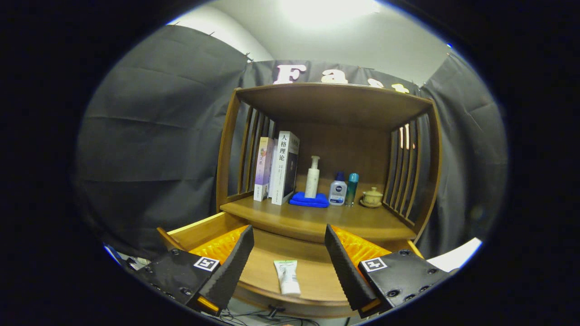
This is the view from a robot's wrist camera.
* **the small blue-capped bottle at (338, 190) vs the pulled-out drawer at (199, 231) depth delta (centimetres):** 23.4
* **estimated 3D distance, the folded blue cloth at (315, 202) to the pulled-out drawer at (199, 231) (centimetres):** 36.4
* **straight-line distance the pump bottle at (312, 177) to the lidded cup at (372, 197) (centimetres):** 24.6
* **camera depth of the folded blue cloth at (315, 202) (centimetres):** 47.9
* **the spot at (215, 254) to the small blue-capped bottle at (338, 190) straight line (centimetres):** 48.0
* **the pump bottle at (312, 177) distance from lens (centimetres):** 54.1
